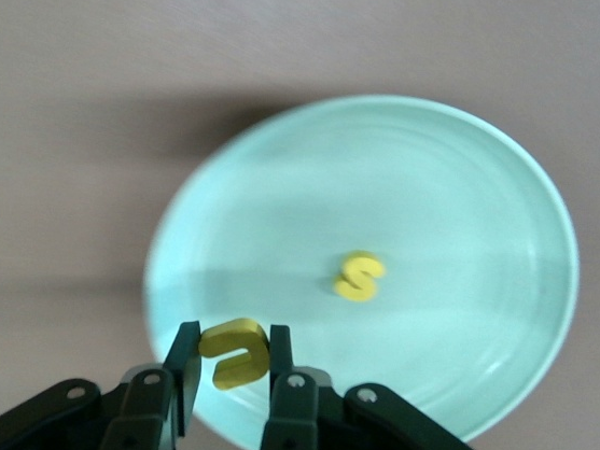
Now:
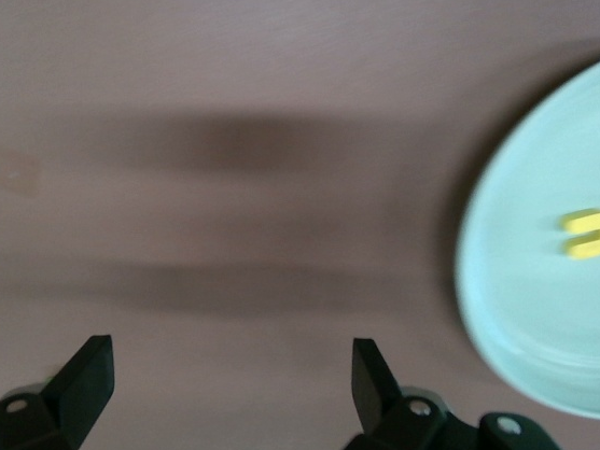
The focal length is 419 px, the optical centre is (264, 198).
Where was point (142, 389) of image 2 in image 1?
out of view
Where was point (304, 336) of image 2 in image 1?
hidden
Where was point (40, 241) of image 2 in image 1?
out of view
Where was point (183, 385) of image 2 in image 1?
out of view
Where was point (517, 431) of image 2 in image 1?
on the gripper
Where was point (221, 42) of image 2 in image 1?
out of view
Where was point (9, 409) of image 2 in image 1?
on the gripper
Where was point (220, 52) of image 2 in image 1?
out of view
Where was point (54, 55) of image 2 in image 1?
out of view
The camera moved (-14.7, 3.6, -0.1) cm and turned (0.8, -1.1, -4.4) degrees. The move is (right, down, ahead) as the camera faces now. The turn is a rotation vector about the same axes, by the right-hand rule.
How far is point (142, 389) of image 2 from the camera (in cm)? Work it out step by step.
In image 1: out of view, so can't triangulate
Estimated depth ≈ 26.1 cm
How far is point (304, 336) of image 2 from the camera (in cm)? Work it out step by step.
In image 1: hidden, so can't triangulate
Estimated depth ≈ 24.5 cm
